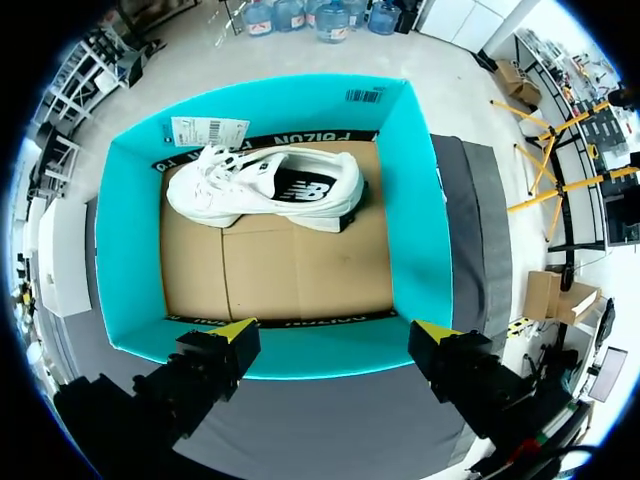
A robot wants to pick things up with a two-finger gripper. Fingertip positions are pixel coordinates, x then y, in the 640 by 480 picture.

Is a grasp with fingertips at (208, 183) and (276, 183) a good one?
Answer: No

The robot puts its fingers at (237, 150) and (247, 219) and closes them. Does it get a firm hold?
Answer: Yes

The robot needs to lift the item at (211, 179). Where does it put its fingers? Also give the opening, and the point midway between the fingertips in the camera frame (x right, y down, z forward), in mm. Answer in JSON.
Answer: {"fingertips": [[238, 221], [243, 149]], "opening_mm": 90, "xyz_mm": [-110, -73, 218]}

